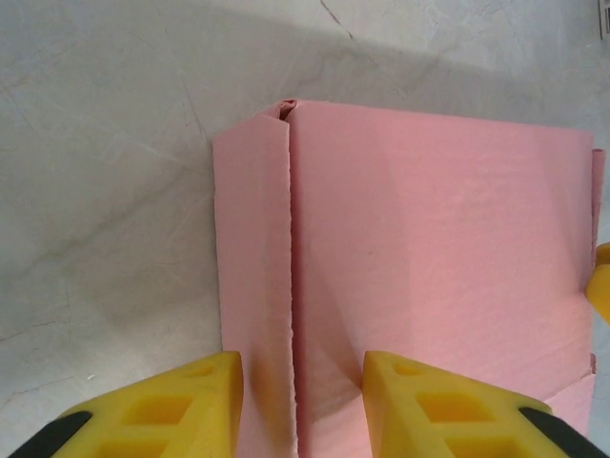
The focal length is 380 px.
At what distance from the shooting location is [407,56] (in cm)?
14.9

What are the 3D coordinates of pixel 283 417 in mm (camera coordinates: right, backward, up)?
(-4, -82, -41)

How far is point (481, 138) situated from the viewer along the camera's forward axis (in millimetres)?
111

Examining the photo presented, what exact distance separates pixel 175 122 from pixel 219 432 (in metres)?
0.080

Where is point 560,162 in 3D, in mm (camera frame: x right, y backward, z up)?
(96, -136, 25)

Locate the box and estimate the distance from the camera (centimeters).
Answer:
(429, 268), 10.3 centimeters

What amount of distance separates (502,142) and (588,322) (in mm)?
96

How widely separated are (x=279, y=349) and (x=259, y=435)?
2.5 centimetres

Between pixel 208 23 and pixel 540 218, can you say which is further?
pixel 540 218

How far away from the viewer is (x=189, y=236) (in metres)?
0.111

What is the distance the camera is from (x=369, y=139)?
0.089m

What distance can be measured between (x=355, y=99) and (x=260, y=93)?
0.038 meters

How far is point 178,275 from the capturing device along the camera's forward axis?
0.111 m

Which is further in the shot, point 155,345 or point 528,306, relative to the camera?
point 528,306

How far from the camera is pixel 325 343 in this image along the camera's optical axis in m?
0.086

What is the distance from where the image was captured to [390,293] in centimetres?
9.6

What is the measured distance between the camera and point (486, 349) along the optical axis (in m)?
0.121

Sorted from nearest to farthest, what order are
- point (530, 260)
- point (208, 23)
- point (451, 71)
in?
point (208, 23) → point (530, 260) → point (451, 71)
